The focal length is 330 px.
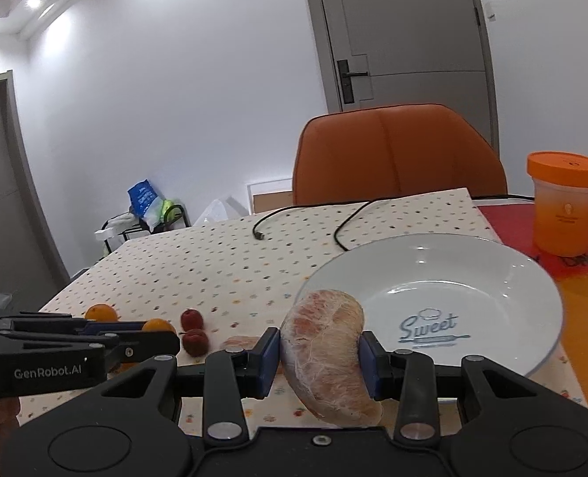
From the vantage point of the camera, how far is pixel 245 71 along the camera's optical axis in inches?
64.23

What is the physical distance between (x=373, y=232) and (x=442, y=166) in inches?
14.21

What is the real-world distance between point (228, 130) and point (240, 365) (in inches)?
73.02

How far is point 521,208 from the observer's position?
1.370 feet

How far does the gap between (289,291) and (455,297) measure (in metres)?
0.170

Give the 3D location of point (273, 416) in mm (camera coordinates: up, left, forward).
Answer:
(-120, 16, 200)

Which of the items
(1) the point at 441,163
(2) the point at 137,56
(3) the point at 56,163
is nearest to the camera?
(1) the point at 441,163

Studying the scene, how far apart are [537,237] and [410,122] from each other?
0.449 meters

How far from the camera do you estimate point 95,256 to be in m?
2.422

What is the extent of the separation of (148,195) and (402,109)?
5.622 feet

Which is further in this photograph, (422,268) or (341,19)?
(341,19)

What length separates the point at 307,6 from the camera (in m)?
1.418

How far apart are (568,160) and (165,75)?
202.2 centimetres

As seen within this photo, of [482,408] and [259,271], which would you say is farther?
[259,271]

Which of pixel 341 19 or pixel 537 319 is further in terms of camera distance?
pixel 341 19

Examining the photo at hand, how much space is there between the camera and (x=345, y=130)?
672 mm

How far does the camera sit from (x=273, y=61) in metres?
1.581

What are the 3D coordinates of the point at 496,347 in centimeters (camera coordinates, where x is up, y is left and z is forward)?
(-7.7, -14.4, 19.5)

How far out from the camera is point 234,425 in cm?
5.8

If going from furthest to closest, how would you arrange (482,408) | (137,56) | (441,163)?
(137,56)
(441,163)
(482,408)

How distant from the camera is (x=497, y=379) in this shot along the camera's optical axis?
2.74 inches

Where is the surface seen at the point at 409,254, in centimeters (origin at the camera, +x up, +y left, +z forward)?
(-1.5, -11.2, 30.8)

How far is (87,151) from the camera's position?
2030 mm
